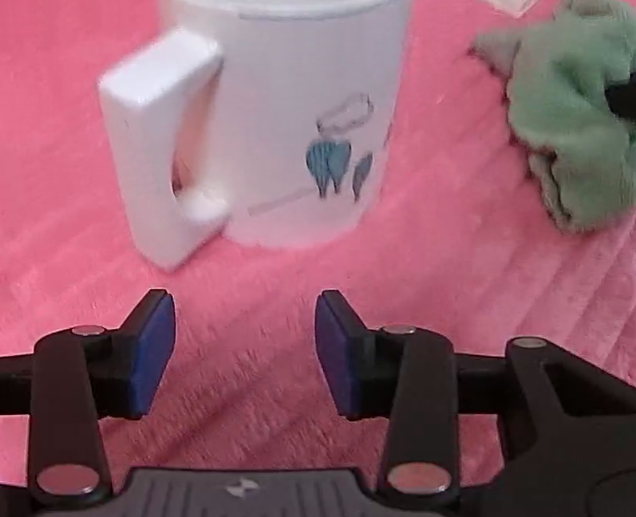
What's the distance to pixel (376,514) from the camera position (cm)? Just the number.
6.2
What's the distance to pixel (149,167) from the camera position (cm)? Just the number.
15.9
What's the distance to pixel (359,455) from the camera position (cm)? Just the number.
16.5
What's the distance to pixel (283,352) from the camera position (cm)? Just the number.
18.6
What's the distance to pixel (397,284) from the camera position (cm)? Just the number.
20.6
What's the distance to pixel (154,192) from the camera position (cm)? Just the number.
16.7
